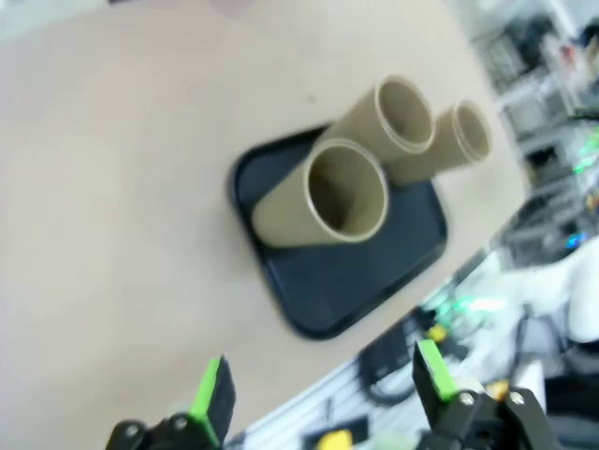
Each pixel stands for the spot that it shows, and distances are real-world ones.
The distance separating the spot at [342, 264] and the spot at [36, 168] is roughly 411 mm.
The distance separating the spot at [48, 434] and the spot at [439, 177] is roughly 714 mm.
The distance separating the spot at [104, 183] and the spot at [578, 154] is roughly 2406 mm.
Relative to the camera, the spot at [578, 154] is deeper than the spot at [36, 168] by 1308 mm.
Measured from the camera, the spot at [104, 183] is 340 mm away.
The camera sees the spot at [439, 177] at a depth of 586 mm.
